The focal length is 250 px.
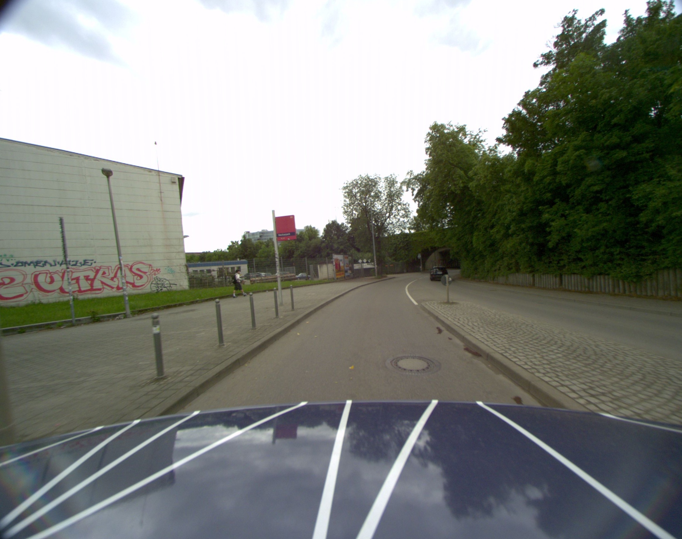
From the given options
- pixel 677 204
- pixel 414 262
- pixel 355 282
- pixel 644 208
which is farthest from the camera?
pixel 414 262

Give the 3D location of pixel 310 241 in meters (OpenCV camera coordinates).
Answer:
(-6.94, -6.52, 59.08)

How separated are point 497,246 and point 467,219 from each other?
4.45m

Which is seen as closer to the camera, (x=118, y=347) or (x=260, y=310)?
(x=118, y=347)

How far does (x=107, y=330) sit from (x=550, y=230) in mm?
18520

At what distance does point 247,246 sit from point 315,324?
246 ft

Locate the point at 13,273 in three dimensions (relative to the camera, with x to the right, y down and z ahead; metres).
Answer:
(-18.49, 0.26, 15.04)

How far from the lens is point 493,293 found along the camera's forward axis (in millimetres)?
14097

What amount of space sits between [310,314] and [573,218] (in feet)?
38.7

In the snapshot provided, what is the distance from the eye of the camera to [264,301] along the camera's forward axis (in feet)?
45.6

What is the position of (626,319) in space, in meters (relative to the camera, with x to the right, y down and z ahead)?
(8.10, 1.41, 6.88)

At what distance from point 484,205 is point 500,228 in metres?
5.37

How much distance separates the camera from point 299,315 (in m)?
8.92

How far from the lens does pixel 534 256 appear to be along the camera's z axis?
552 inches

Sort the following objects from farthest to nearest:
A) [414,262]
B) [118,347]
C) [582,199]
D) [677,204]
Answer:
[414,262] > [582,199] > [677,204] > [118,347]

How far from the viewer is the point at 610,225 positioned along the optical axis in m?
9.27

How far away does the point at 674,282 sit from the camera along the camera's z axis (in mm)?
8231

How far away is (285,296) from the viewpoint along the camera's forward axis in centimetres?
1567

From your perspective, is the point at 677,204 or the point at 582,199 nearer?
the point at 677,204

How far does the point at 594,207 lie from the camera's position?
10164 millimetres

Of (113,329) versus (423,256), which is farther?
(423,256)

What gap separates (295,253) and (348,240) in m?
13.8

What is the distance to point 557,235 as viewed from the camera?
37.6 ft
